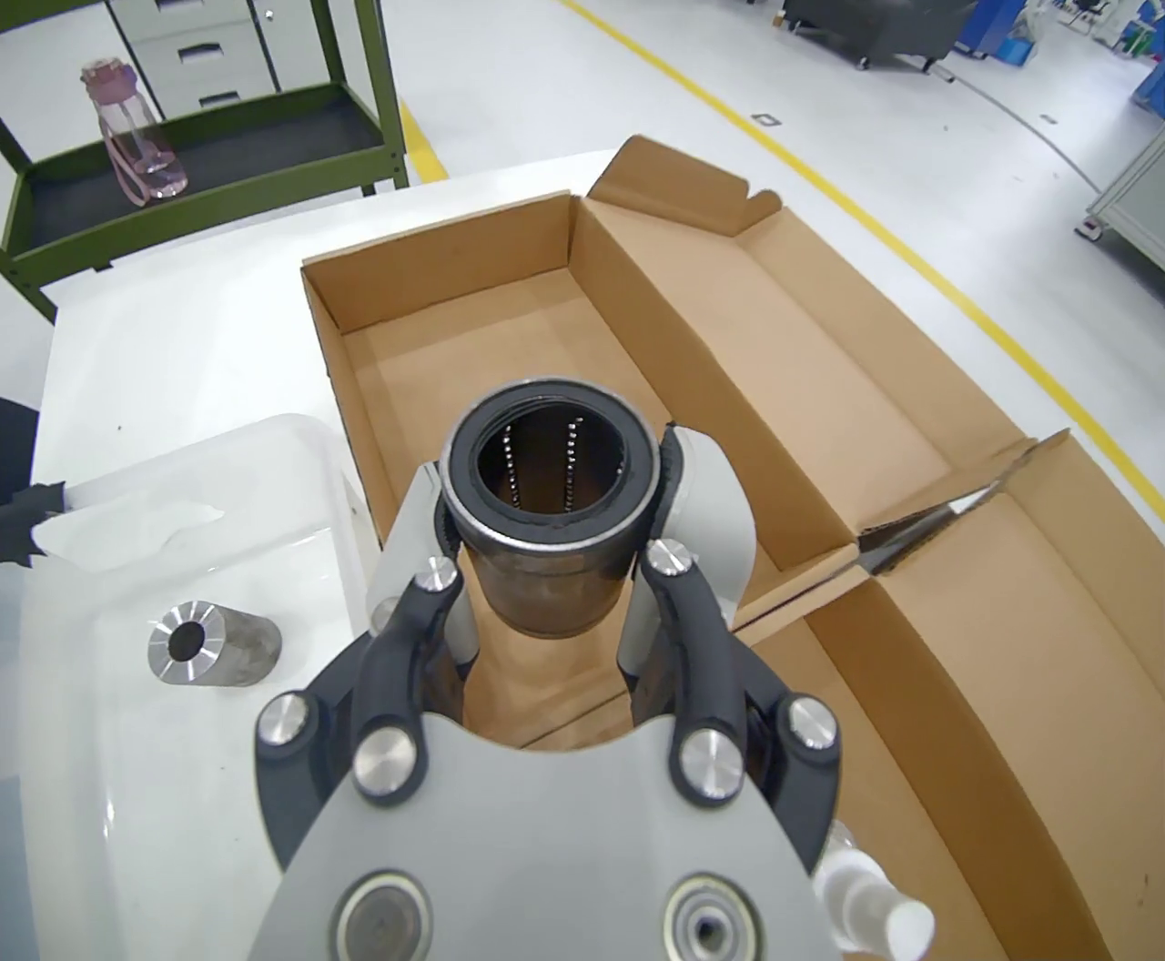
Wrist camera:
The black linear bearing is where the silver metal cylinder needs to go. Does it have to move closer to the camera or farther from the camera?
closer
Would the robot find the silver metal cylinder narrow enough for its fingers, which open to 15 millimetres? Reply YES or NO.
NO
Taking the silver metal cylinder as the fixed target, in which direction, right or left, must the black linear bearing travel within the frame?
left
